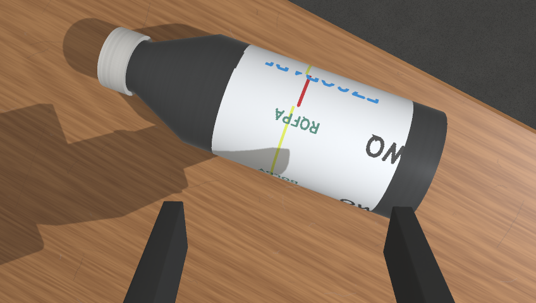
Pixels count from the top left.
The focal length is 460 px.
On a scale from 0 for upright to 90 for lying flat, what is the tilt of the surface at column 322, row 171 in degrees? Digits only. 62
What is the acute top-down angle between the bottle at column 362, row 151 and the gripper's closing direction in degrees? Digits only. 18
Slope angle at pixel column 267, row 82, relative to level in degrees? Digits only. 32
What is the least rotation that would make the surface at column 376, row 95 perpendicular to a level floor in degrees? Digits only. 26
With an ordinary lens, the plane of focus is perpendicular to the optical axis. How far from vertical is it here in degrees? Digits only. 78
